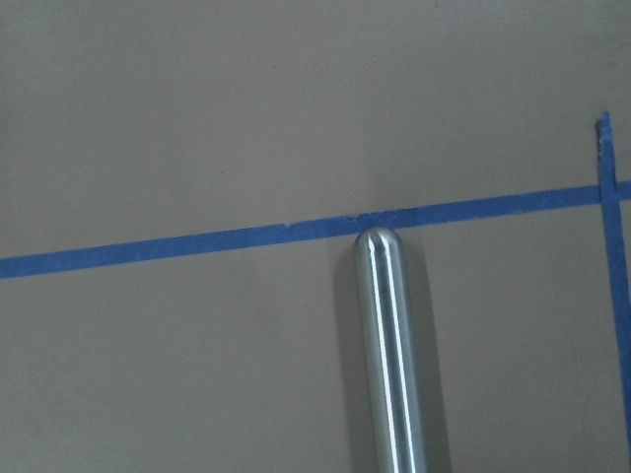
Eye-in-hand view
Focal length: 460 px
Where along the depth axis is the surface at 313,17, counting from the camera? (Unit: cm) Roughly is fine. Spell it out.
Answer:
twenty-three centimetres
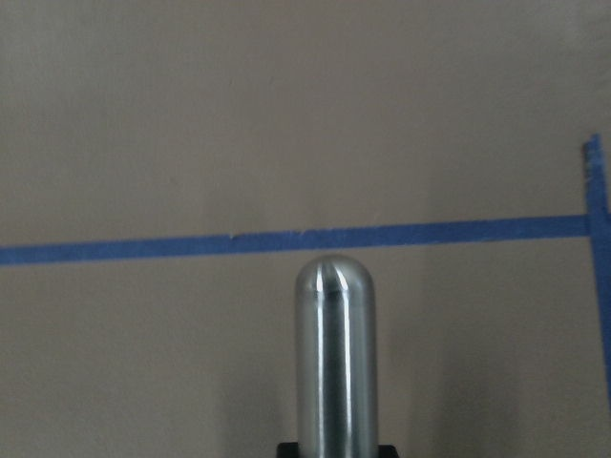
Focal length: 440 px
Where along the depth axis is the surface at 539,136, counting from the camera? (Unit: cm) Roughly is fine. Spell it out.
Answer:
eighteen centimetres
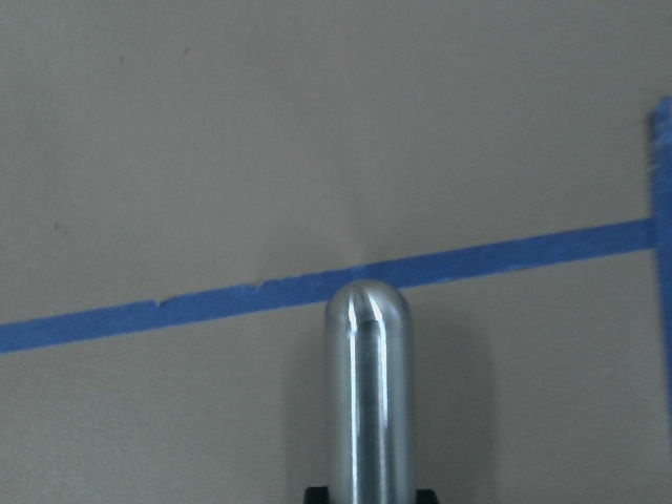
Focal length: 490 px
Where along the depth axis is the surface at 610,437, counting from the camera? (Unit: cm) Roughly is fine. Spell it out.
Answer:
sixteen centimetres
